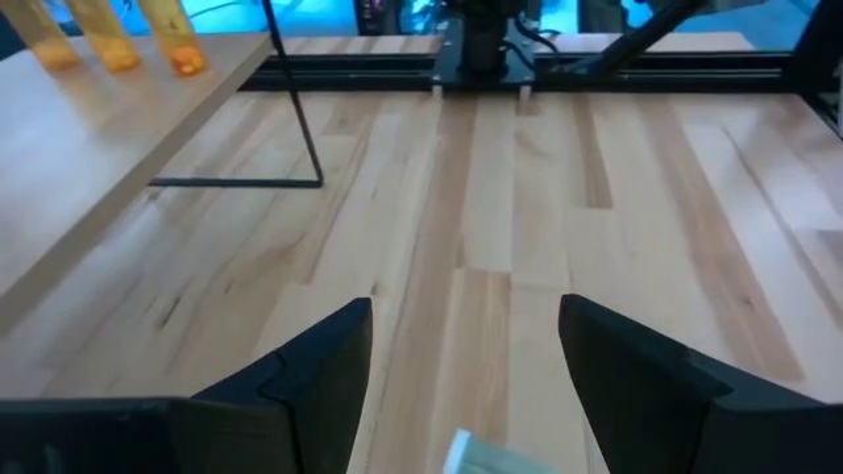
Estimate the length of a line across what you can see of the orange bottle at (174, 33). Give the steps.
Physical size ~ 2.3 cm
Edge pixels: (157, 41), (191, 26)
Size in the image = sqrt((191 - 157)**2 + (41 - 26)**2) = 37 px
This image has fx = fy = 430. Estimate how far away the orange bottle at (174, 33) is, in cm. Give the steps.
Distance = focal length * physical size / size in the image = 430 * 2.3 / 37 = 26.7 cm
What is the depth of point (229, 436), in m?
0.044
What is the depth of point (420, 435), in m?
0.254
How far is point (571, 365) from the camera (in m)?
0.098
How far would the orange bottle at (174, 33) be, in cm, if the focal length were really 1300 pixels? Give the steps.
Distance = focal length * physical size / size in the image = 1300 * 2.3 / 37 = 80.8 cm
